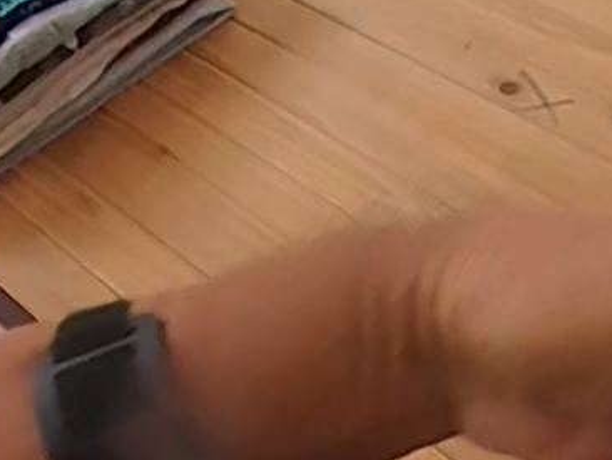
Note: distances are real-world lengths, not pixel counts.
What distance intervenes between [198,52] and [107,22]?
89mm

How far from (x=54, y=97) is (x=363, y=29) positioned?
0.871 ft

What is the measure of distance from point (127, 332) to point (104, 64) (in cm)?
57.1

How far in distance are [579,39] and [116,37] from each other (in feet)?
1.23

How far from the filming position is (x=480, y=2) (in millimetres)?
815

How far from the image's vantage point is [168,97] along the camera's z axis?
790 millimetres

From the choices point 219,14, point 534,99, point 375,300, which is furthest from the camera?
point 219,14

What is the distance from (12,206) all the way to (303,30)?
288 millimetres

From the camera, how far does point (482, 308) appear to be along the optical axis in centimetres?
20.9

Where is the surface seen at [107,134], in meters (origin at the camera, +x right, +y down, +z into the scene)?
(-0.162, -0.078, 0.775)

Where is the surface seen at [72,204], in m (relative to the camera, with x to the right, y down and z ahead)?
(-0.179, -0.019, 0.726)

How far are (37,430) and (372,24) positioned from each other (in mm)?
638

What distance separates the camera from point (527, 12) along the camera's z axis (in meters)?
0.80

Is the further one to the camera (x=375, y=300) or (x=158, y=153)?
(x=158, y=153)

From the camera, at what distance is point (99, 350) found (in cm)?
24.5

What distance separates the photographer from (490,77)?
761mm

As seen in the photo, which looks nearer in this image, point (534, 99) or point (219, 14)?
point (534, 99)

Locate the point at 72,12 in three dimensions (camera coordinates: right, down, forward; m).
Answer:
(-0.179, -0.166, 0.727)

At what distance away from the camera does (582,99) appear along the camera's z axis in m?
0.72

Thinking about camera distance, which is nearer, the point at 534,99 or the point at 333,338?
the point at 333,338

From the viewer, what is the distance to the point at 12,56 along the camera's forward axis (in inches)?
27.97

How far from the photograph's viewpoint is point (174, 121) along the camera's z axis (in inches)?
30.65

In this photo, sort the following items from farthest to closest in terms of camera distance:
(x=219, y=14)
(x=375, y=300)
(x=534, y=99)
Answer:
(x=219, y=14) → (x=534, y=99) → (x=375, y=300)
